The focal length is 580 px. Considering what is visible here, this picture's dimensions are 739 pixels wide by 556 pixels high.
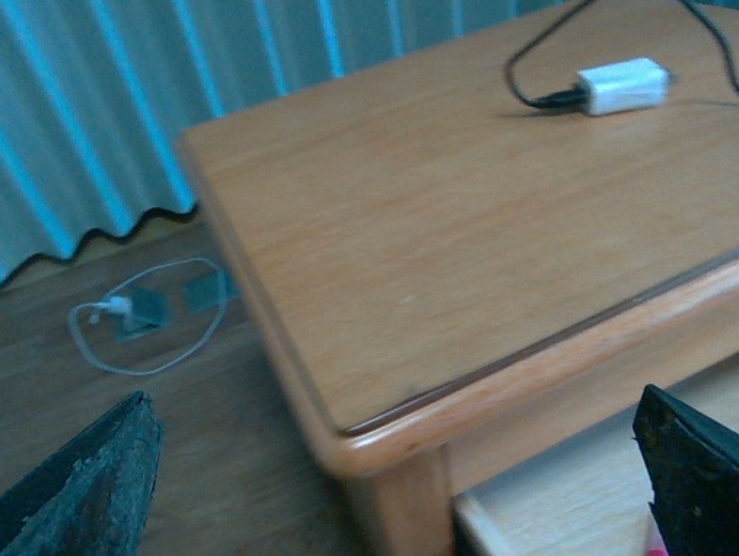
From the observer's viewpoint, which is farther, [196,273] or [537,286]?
[196,273]

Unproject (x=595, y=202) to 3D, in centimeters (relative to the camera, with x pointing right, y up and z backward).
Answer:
(12.8, 4.3, -34.1)

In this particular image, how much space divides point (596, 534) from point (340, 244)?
0.26 metres

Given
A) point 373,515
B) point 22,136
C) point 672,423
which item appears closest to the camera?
point 672,423

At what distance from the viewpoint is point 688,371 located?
0.34 metres

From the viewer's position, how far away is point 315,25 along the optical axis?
1.49m

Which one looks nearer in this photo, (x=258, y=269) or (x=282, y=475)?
(x=258, y=269)

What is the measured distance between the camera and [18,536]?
0.209 feet

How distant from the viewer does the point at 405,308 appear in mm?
300

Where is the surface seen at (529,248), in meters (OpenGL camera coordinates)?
(0.085, 0.015, -0.318)

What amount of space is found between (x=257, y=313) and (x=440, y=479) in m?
0.13

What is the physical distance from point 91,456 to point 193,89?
147.1cm

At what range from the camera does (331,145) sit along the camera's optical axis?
1.599 feet

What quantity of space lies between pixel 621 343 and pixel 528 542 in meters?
0.19

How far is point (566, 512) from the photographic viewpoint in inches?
15.90

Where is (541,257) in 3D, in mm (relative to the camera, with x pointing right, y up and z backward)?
(89, 10, -310)

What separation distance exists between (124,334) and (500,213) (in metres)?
1.05

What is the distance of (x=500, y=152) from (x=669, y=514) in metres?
0.35

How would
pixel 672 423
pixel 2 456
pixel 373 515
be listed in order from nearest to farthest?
pixel 672 423
pixel 373 515
pixel 2 456

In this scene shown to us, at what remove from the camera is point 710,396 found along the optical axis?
0.46m

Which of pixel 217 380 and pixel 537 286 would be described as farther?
pixel 217 380

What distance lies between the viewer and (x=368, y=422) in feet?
0.81

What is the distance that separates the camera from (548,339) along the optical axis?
26.3 centimetres
